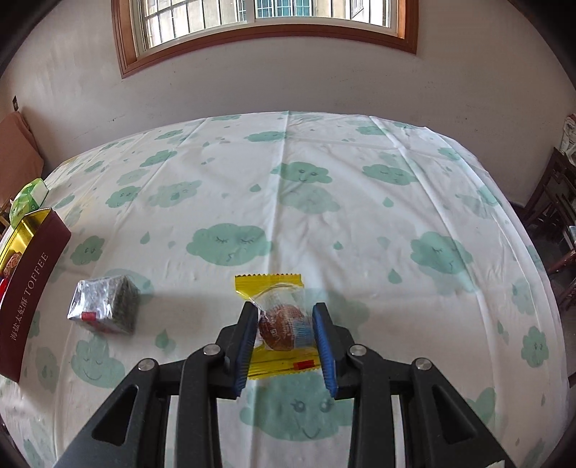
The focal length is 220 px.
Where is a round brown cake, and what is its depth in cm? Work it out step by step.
Position in the image: (274, 324)
Endpoints: (259, 319), (293, 331)
Size in the image = sqrt((293 - 259)^2 + (331 - 319)^2) = 36 px
True size: about 1.8 cm
Distance = focal length * true size / size in the image = 220 * 1.8 / 36 = 11.0 cm
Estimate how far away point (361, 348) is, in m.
0.08
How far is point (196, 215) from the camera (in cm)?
19.9
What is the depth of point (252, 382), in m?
0.11
